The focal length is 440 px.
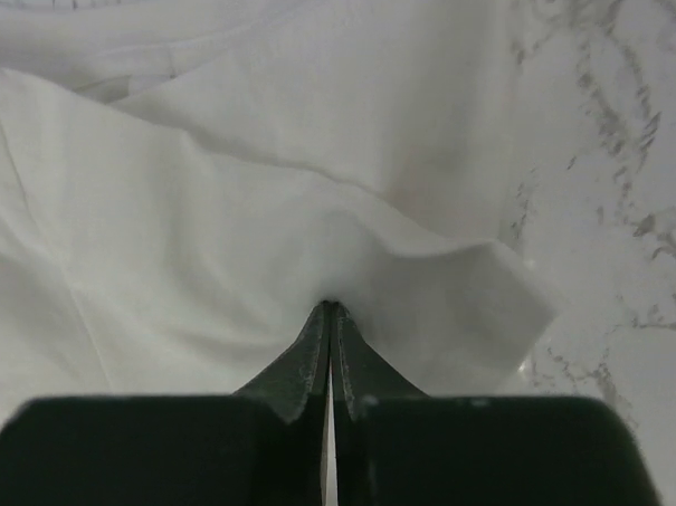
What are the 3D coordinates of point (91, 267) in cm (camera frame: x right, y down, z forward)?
(-9.5, 0.6, 16.7)

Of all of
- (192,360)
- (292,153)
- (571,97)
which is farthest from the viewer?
(192,360)

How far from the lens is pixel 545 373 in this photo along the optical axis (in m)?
0.144

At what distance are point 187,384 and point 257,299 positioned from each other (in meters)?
0.050

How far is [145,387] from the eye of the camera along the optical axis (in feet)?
0.580

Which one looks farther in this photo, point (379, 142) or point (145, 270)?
point (145, 270)

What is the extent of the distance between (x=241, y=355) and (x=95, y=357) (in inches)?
2.55

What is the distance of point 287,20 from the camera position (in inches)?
5.54

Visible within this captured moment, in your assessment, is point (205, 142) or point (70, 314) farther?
point (70, 314)

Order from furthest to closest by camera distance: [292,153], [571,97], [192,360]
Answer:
[192,360] → [292,153] → [571,97]

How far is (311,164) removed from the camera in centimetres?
14.7

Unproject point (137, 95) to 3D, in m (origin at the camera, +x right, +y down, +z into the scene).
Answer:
(-0.072, -0.057, 0.156)

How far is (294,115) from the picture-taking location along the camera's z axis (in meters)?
0.146

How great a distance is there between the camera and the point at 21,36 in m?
0.163

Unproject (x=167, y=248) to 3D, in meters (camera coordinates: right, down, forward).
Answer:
(-0.063, -0.002, 0.160)

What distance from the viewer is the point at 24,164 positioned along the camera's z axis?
6.47 inches

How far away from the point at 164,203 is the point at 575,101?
138mm

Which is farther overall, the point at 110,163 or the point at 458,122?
the point at 110,163

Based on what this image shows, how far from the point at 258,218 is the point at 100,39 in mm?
88

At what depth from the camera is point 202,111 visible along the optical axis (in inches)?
6.00

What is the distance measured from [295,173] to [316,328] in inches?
2.16

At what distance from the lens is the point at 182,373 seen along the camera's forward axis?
0.172m

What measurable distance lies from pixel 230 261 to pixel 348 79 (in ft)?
0.242
